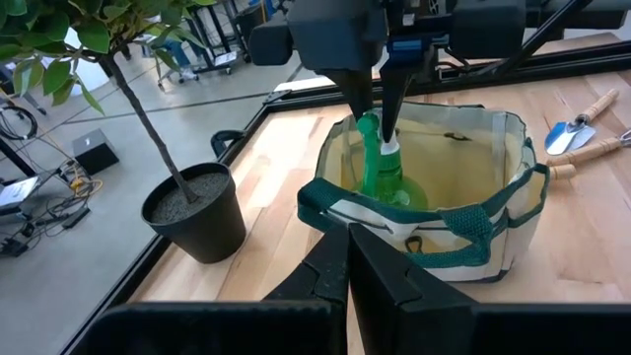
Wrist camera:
Say the depth of pixel [245, 135]. Answer in a sentence.
The depth is 67.5 cm.
How far away from the viewer does pixel [229, 35] sit? Answer in a sentence.
I'd estimate 460.1 cm.
How far do you reckon pixel [543, 260] is from pixel [202, 208]? Tell me briefly.
Somewhere around 36.4 cm.
Relative to the camera, is pixel [543, 260] farther off than pixel [439, 298]?
yes
What is the Euclidean distance between pixel [439, 298] and pixel [245, 135]? Tell me briefly.
approx 65.2 cm
What's the distance from my viewpoint to pixel [202, 208]? Tell me briefly.
Roughly 36.6 cm from the viewpoint.
